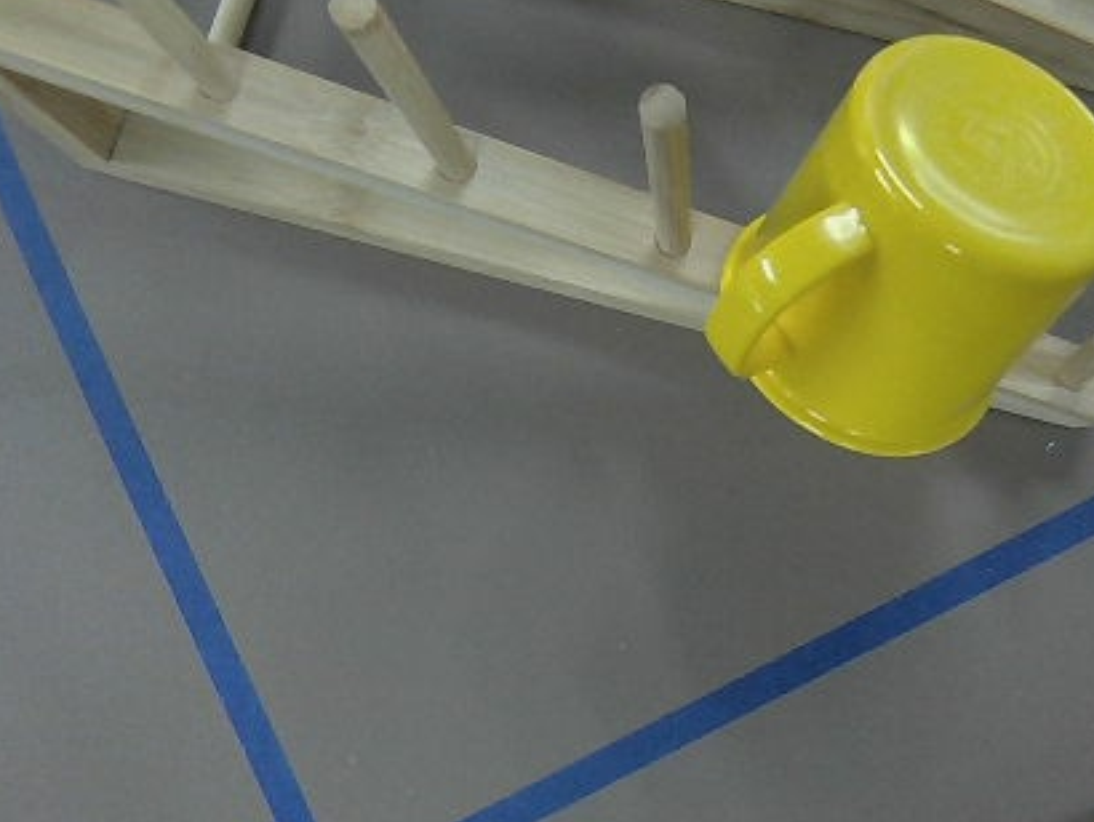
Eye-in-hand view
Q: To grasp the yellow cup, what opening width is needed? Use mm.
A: 63
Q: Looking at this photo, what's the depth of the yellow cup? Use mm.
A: 246
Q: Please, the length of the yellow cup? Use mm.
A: 94
